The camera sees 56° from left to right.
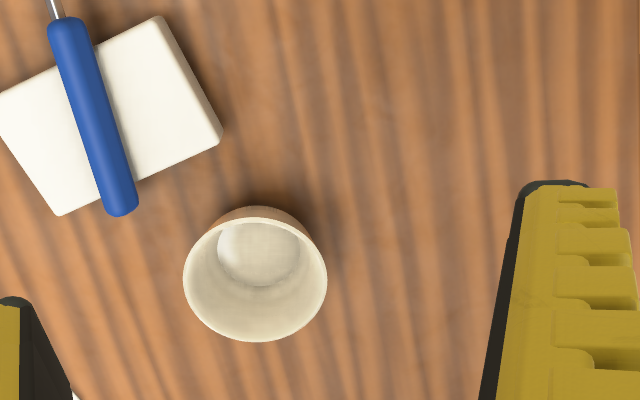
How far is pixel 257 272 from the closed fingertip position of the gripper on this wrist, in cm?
33.9

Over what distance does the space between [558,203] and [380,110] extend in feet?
1.06

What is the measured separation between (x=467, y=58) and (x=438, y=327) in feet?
0.73

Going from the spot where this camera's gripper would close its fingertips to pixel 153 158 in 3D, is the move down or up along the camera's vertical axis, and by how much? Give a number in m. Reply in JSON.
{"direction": "up", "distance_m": 0.049}

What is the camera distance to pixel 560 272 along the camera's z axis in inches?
3.75

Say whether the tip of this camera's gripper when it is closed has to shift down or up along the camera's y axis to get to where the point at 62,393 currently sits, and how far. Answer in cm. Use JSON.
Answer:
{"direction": "down", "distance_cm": 2.0}

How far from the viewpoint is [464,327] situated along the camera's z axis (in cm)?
51.0

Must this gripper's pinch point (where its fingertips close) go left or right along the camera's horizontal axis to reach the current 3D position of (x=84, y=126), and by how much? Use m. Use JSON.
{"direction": "left", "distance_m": 0.138}

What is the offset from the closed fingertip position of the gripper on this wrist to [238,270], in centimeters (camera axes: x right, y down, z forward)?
(-5.5, 3.3, 33.3)

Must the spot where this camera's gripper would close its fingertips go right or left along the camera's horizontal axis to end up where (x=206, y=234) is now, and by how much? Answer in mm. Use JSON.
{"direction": "left", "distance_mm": 67}

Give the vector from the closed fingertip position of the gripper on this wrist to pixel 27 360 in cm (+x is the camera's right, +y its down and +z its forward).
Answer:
(-4.5, 0.8, -2.7)

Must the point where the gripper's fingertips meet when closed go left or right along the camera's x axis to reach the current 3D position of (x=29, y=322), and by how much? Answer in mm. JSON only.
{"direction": "left", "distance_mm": 52}

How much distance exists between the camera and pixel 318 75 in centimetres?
42.2

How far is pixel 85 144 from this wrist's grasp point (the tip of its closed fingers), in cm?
28.8

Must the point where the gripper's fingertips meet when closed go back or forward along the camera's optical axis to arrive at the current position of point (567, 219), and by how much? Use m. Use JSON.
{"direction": "back", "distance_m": 0.028}

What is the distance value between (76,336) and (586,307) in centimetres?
48.3

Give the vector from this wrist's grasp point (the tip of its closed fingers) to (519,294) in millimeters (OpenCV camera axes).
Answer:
(40, -7, -44)

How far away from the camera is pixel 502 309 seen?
9.4 centimetres

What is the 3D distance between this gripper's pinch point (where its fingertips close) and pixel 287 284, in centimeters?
33.7

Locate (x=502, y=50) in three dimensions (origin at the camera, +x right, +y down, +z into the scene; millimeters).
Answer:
(127, -104, 421)
